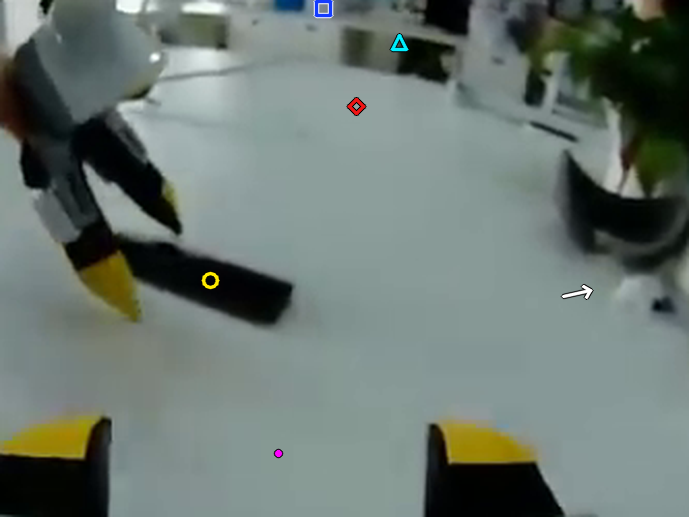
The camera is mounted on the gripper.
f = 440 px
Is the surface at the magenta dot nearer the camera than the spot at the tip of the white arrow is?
yes
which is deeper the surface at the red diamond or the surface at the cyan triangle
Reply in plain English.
Farther: the surface at the cyan triangle
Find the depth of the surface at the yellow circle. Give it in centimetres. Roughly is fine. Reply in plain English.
Looks like 30 centimeters.
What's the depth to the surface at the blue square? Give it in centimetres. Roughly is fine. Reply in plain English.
Depth: 290 centimeters.
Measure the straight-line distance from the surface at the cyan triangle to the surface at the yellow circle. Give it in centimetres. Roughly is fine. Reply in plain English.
Somewhere around 309 centimeters.
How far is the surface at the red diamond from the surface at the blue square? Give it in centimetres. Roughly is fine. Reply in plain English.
About 266 centimeters apart.
